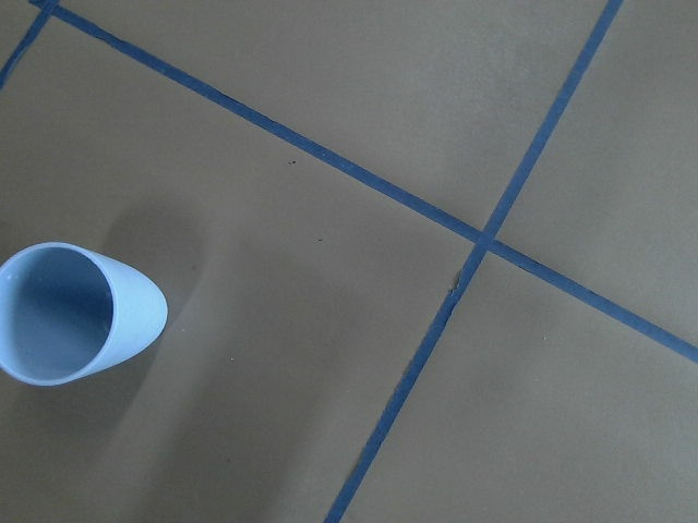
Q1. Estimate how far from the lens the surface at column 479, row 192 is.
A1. 0.383m

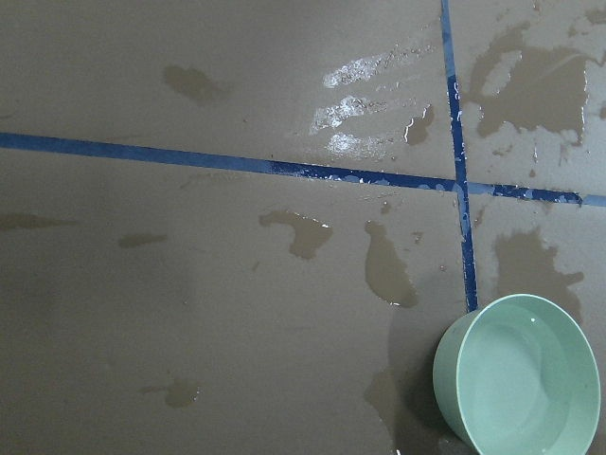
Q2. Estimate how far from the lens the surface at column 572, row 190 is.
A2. 0.397m

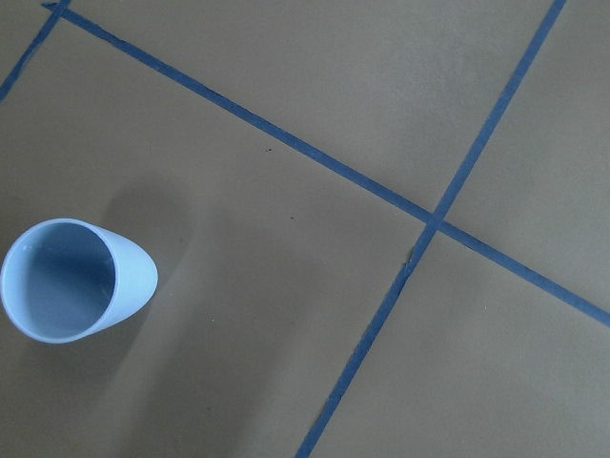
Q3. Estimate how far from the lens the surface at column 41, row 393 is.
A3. 0.372m

